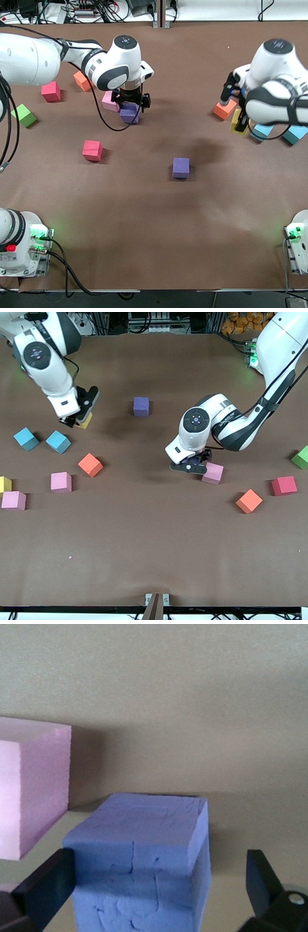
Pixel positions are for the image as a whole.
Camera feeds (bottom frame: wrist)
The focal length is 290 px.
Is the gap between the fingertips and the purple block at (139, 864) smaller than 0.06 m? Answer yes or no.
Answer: Yes.
